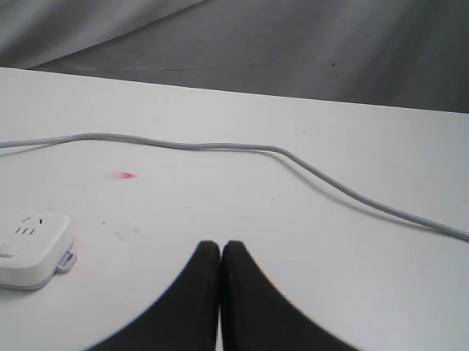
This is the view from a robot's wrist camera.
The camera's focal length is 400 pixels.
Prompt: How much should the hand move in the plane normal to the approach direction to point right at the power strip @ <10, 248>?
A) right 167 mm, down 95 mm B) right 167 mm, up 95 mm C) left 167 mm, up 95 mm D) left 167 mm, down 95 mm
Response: D

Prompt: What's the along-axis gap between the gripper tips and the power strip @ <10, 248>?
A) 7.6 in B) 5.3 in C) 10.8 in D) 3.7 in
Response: A

